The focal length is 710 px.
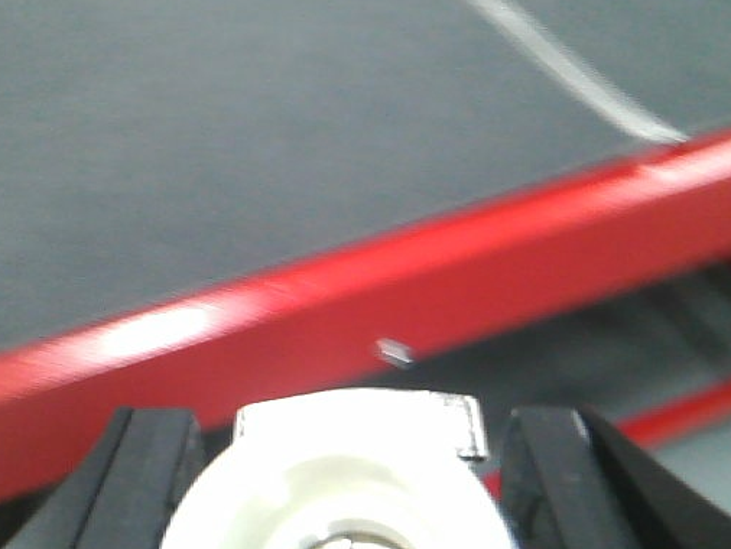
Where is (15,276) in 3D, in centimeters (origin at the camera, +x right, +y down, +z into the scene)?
(-23.6, 0.1, 50.5)

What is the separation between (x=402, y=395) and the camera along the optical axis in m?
0.114

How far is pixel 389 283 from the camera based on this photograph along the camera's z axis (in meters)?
0.449

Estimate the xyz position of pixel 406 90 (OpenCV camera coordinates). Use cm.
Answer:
(3.5, -15.9, 64.2)

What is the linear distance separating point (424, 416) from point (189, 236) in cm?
43.6

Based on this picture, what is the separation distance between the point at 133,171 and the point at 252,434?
526mm

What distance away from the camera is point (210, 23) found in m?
0.766

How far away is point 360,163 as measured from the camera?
572 millimetres

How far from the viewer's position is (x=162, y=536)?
3.49 inches

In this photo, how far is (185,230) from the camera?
1.734 feet

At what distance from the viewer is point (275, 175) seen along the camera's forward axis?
0.575 meters

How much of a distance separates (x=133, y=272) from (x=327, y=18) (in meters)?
0.392

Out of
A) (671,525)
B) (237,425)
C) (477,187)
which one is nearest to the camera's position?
(671,525)

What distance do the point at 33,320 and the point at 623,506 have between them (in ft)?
1.481

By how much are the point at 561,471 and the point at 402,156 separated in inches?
19.29

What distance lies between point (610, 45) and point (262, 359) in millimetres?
432

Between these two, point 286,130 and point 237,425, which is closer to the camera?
point 237,425

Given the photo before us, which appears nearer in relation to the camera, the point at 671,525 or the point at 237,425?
the point at 671,525

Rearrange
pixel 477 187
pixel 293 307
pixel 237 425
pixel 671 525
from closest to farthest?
1. pixel 671 525
2. pixel 237 425
3. pixel 293 307
4. pixel 477 187

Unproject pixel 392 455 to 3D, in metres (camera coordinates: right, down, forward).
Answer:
(0.004, 0.025, 0.102)

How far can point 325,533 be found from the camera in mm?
100

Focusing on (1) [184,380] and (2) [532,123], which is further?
(2) [532,123]

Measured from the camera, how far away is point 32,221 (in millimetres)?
547
